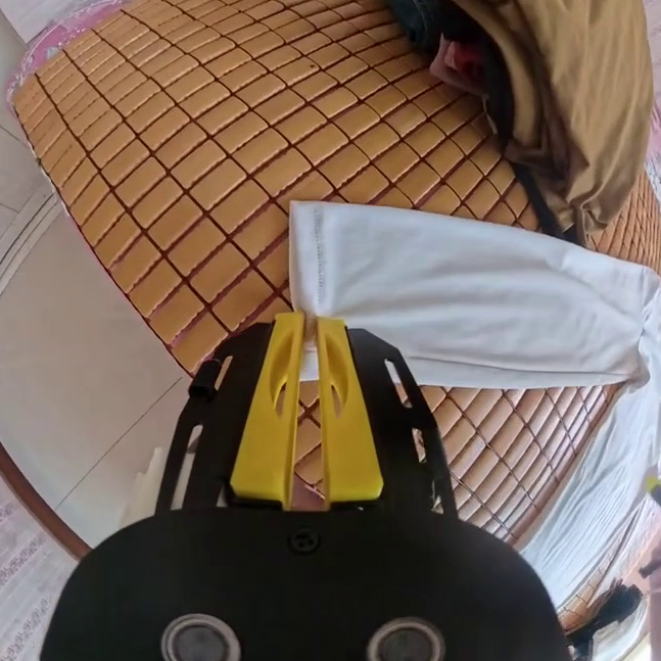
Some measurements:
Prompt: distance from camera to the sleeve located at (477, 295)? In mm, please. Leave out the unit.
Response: 225

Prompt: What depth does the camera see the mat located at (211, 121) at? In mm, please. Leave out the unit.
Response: 182

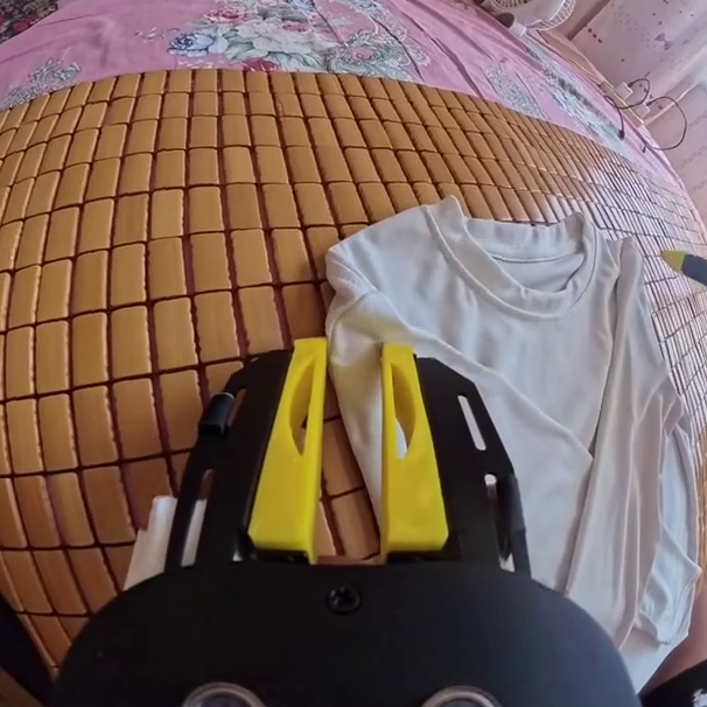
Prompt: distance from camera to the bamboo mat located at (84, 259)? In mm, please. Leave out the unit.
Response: 156

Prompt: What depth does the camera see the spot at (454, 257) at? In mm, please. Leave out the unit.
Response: 222

